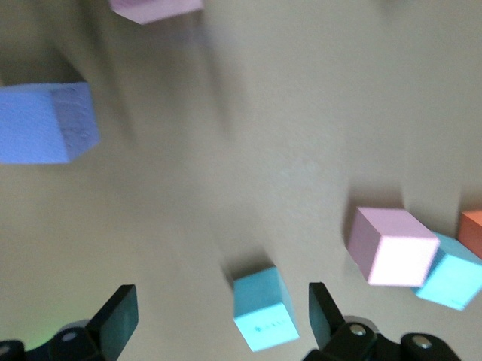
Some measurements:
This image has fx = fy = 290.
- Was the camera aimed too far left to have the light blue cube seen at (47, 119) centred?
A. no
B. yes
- A. no
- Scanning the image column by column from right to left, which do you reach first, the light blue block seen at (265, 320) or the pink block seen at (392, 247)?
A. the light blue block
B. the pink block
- B. the pink block
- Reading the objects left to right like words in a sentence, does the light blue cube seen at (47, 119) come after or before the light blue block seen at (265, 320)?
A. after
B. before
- B. before
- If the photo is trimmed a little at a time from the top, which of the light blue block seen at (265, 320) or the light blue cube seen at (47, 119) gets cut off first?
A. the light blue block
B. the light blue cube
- B. the light blue cube
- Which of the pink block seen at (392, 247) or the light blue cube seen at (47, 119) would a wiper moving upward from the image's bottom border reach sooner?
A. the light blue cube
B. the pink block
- B. the pink block
